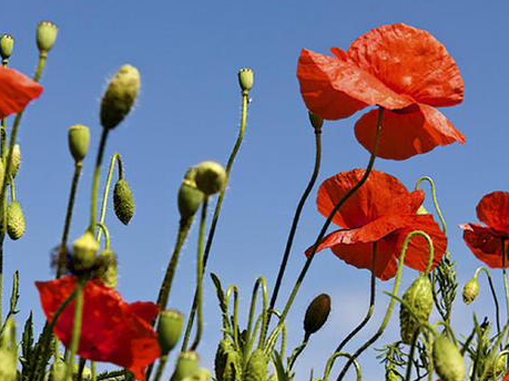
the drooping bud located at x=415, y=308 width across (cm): 1
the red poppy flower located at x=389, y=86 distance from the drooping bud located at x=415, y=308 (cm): 12
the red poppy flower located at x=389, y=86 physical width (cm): 7
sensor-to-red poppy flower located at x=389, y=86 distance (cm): 55
